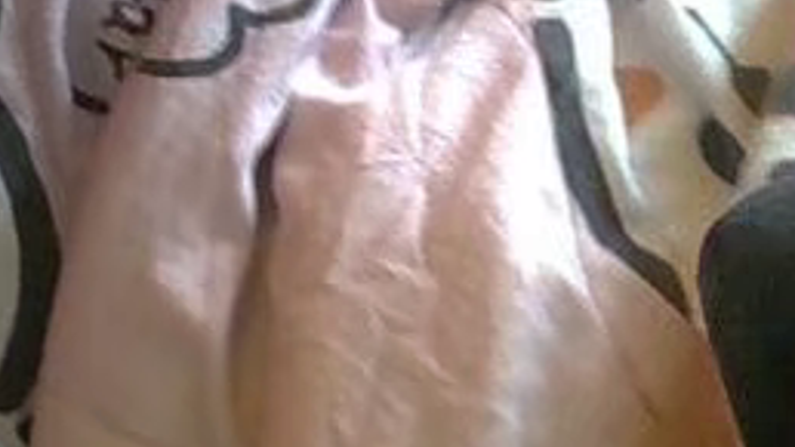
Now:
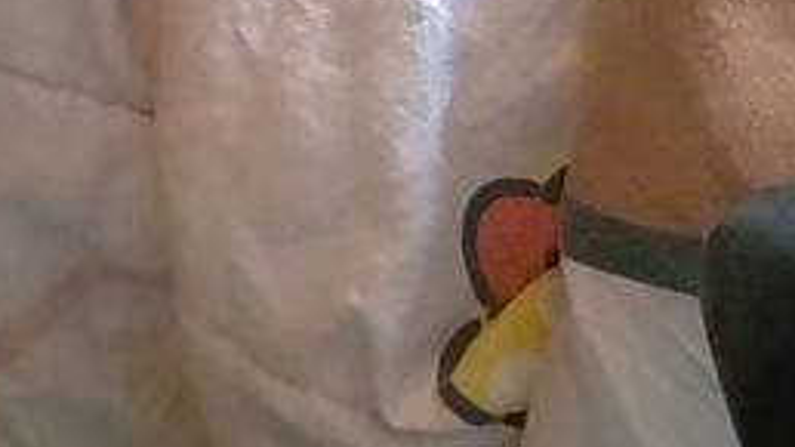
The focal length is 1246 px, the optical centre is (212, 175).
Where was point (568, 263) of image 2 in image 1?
out of view
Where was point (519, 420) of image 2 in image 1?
out of view
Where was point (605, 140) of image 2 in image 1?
out of view
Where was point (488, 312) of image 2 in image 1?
out of view
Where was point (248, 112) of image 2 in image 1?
out of view
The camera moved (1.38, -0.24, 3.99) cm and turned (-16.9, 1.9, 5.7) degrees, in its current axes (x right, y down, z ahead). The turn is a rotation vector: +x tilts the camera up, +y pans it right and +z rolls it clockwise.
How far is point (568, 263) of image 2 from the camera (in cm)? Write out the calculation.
Match in image 1: out of view, so can't triangulate
Depth: about 22.3 cm
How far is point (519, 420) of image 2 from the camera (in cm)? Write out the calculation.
Match in image 1: out of view, so can't triangulate
Depth: about 24.3 cm
